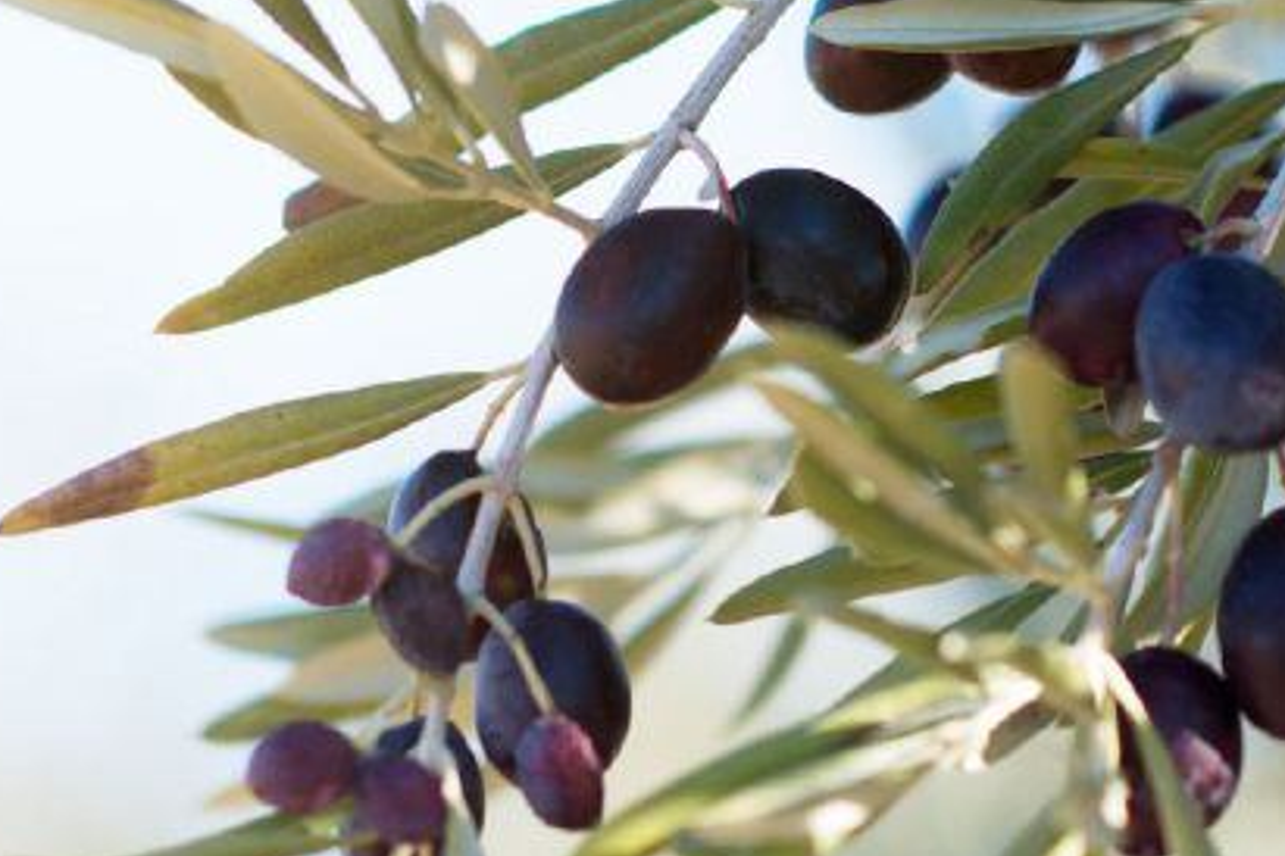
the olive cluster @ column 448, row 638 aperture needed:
3.1 cm
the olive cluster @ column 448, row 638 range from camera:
35.0 cm
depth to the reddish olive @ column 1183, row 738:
34.3 cm
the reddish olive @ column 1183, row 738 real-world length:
1.7 cm
